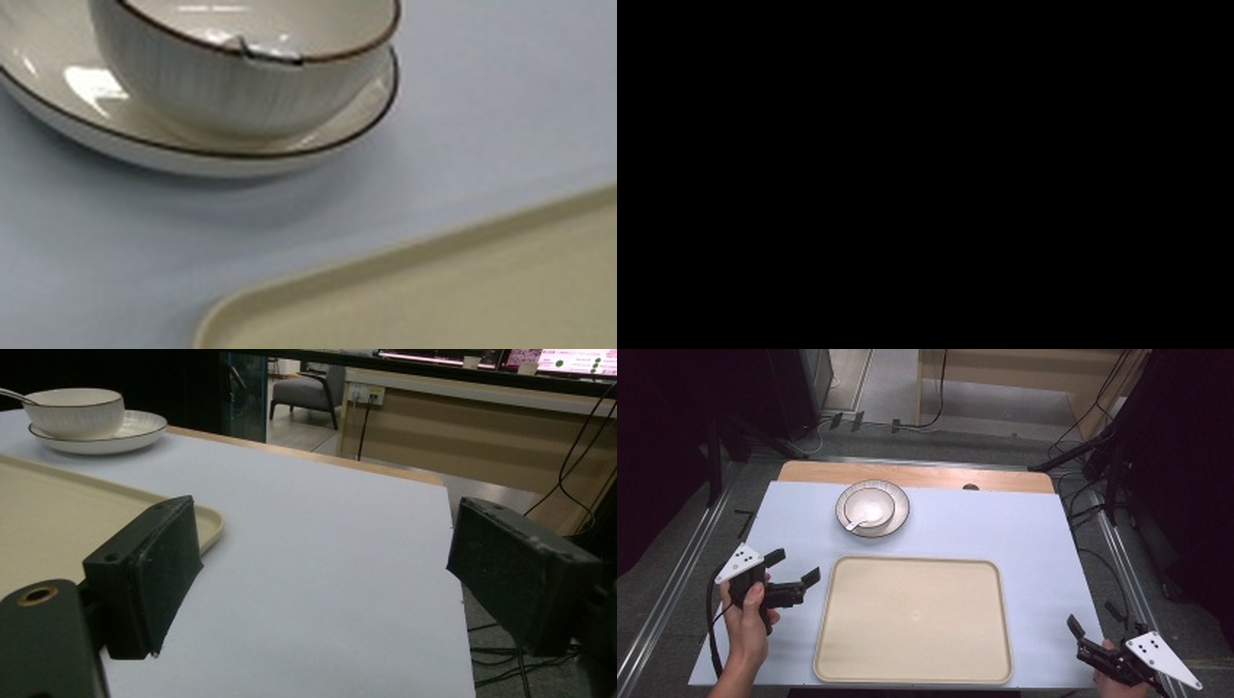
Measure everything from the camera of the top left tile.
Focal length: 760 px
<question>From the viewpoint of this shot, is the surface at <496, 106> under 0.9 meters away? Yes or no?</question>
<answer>yes</answer>
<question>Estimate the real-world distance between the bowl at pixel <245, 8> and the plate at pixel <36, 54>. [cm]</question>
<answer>9.0 centimeters</answer>
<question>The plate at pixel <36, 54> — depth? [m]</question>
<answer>0.311 meters</answer>
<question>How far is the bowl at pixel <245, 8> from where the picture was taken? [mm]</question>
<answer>322 millimeters</answer>
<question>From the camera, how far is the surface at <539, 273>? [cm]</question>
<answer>29.6 centimeters</answer>
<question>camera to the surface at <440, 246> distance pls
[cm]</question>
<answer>28.1 centimeters</answer>
